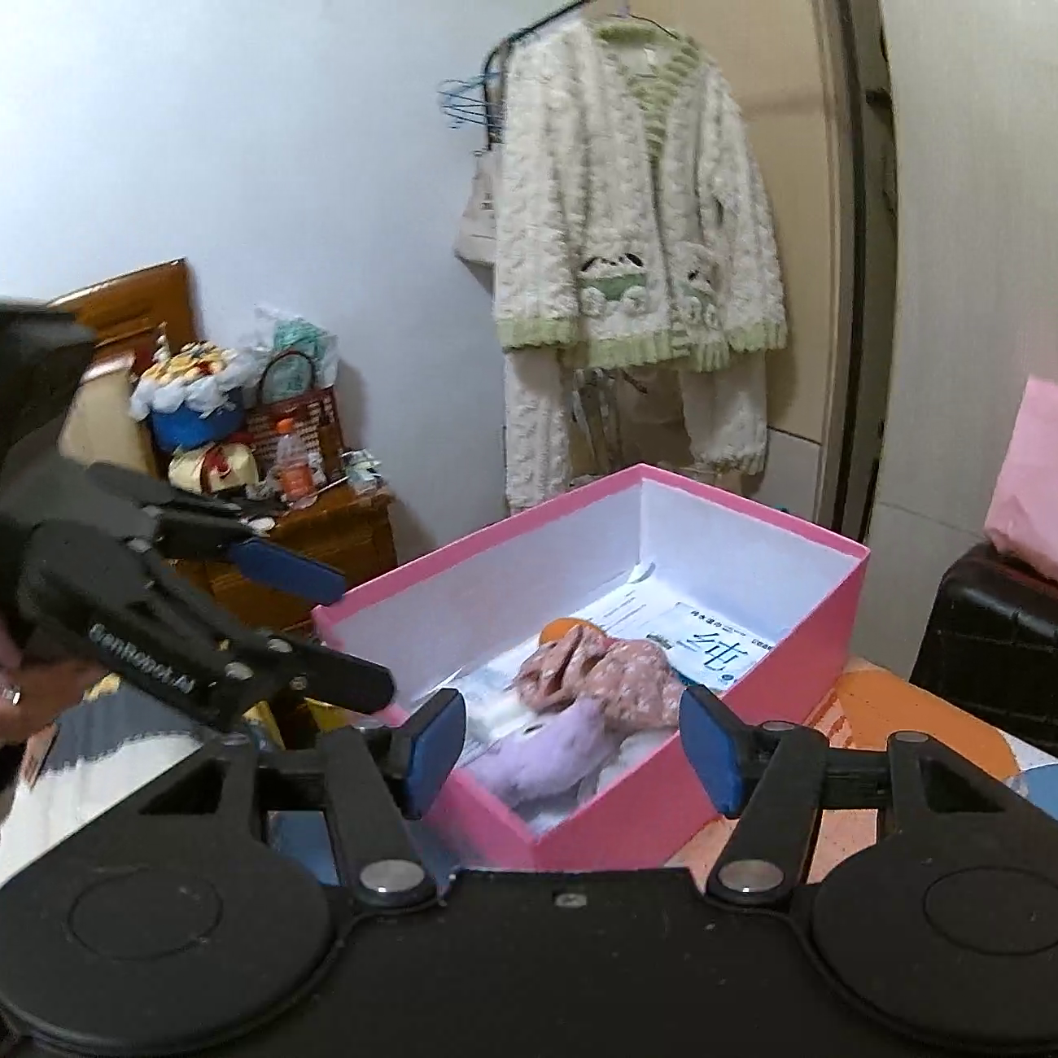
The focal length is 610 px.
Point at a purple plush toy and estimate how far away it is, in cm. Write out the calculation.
Position in the image: (563, 747)
Edges: (528, 726), (566, 790)
Apparent span = sqrt((566 - 528)^2 + (790 - 726)^2) = 74 px
Actual span ≈ 3.8 cm
Depth = focal length * actual span / apparent span = 610 * 3.8 / 74 = 31.3 cm
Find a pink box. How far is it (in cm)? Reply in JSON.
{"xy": [762, 567], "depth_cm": 42.5}
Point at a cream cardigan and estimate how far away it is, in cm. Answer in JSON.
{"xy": [636, 229], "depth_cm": 86.6}
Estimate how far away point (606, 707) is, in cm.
28.7
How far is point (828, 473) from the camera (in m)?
1.193
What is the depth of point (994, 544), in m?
0.735
